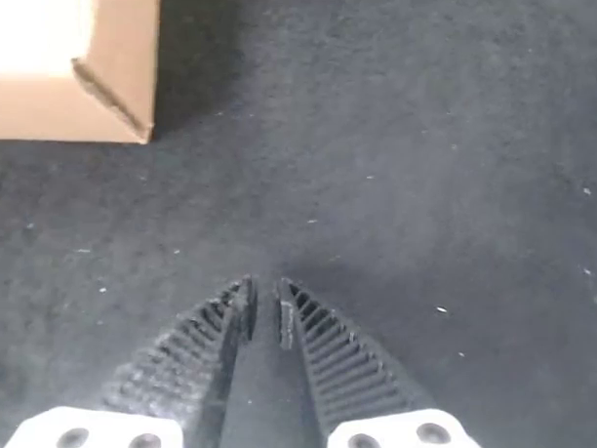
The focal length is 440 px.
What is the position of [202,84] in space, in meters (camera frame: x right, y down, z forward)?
(-0.033, -0.047, 0.150)

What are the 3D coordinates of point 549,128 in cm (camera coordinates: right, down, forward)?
(8.2, -3.1, 14.7)

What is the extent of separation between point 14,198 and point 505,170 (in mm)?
163

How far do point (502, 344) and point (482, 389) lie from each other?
0.016 m

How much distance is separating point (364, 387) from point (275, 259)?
6.3 cm

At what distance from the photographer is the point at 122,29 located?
0.117 meters

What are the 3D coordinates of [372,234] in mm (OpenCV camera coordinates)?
(24, 4, 146)

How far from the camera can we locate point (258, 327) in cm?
14.1

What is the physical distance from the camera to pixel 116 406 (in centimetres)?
8.1

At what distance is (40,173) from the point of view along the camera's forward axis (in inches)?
5.83

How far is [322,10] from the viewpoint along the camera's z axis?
15.0 centimetres

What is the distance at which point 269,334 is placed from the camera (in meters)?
0.141

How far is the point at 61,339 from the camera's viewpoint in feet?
0.474

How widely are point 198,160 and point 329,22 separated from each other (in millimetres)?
64

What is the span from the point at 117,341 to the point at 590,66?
179 millimetres

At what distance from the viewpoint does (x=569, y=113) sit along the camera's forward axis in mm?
147

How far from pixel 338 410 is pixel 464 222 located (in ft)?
0.278

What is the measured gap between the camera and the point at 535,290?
0.473 ft
